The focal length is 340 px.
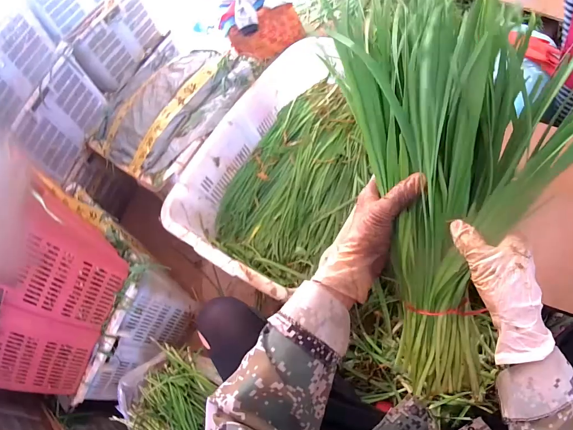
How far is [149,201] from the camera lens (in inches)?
51.11

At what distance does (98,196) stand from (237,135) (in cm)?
94.0

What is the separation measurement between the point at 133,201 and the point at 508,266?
1435 millimetres

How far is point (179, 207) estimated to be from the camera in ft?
2.73

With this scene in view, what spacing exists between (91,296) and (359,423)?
599mm

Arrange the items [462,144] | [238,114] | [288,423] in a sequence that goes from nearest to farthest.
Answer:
[462,144], [288,423], [238,114]

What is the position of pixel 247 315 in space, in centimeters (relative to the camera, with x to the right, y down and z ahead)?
(-6.0, 14.2, 47.8)

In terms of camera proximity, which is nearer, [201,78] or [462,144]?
[462,144]

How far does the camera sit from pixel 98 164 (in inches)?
53.60

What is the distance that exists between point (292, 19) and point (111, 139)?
3.227 feet

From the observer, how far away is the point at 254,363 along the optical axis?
328mm

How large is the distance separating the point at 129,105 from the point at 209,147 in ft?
1.63

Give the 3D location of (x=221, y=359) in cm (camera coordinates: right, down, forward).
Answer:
(-10.0, 20.0, 45.1)

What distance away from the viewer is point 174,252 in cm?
122.3

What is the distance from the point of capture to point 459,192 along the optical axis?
0.986 ft

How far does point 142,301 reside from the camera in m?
0.80

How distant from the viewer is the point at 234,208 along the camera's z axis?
36.71 inches

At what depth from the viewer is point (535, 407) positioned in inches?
8.77

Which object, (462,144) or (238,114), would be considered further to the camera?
(238,114)

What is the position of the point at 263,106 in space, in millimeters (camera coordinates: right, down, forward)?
(-77, -314, 960)

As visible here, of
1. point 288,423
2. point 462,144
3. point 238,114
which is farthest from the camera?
point 238,114

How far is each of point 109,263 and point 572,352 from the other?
87.3cm
